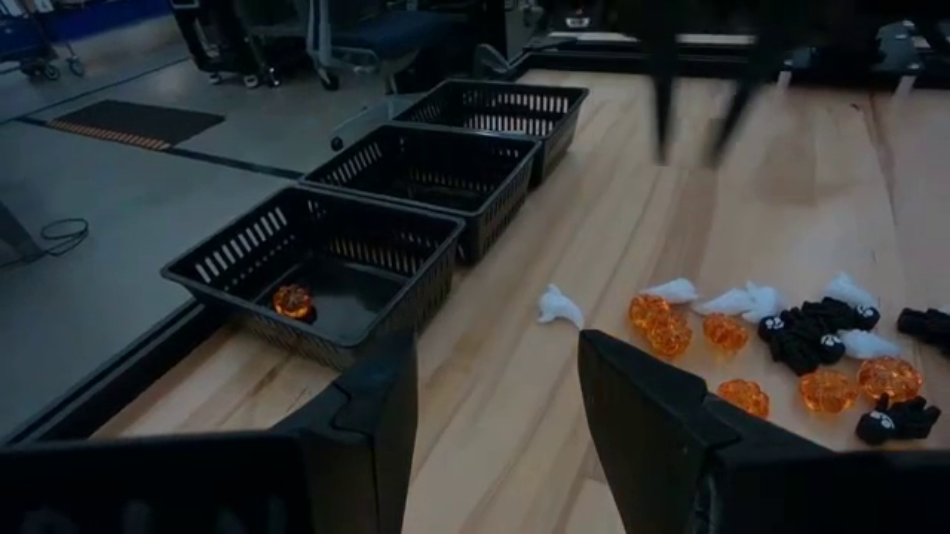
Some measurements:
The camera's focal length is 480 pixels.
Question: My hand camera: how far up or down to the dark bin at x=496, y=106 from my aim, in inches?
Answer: 2 in up

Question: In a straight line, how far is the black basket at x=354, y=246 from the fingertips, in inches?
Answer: 10 in

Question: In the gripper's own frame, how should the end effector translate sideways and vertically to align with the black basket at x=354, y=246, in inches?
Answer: 4 in left and 2 in down

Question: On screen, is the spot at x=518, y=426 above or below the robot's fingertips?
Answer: below

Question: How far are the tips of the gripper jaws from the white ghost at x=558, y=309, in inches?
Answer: 7 in

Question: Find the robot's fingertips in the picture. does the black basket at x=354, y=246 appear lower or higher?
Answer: higher

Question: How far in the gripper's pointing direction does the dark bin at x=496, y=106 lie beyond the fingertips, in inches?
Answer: 16 in

